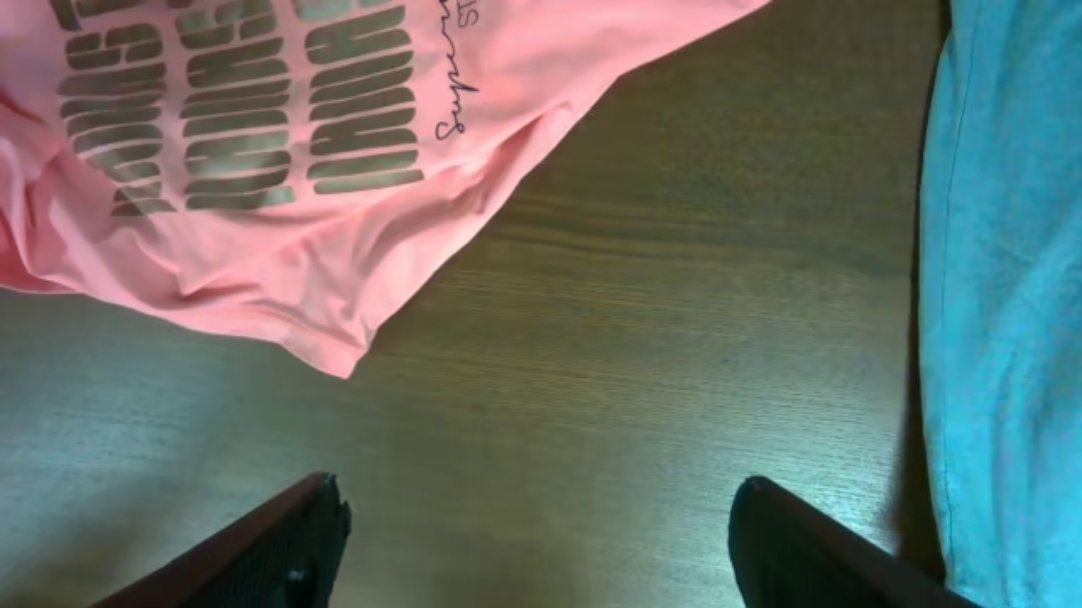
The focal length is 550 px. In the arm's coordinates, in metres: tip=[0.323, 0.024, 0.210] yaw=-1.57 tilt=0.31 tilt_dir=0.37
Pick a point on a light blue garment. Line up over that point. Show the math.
Light blue garment: at (1001, 191)
Going straight down, the gripper lands at: (583, 311)
Gap right in the picture ≈ 0.203 m
Gap up in the picture ≈ 0.066 m
Picture right, in the arm's axes = (cos(yaw), sin(yaw)) = (cos(-1.57), sin(-1.57)) = (0.001, -1.000)
Picture up, in the arm's axes = (-sin(yaw), cos(yaw)) = (1.000, 0.001)
Move = gap right × picture right + gap up × picture up = 0.203 × (0.001, -1.000) + 0.066 × (1.000, 0.001) = (0.066, -0.203) m
Target = tip + move = (0.323, 0.024) + (0.066, -0.203) = (0.389, -0.179) m
Distance to move = √(0.066² + (-0.203)²) = 0.213 m
Lined up already (within 0.02 m)? 0.213 ≥ 0.02, so no
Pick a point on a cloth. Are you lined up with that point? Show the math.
Cloth: at (267, 149)
Going straight down, the gripper lands at: (583, 311)
Gap right in the picture ≈ -0.176 m
Gap up in the picture ≈ 0.089 m
Picture right, in the arm's axes = (cos(yaw), sin(yaw)) = (cos(-1.57), sin(-1.57)) = (0.001, -1.000)
Picture up, in the arm's axes = (-sin(yaw), cos(yaw)) = (1.000, 0.001)
Move = gap right × picture right + gap up × picture up = -0.176 × (0.001, -1.000) + 0.089 × (1.000, 0.001) = (0.089, 0.176) m
Target = tip + move = (0.323, 0.024) + (0.089, 0.176) = (0.412, 0.200) m
Distance to move = √(0.089² + 0.176²) = 0.197 m
Lined up (within 0.02 m)? 0.197 ≥ 0.02, so no
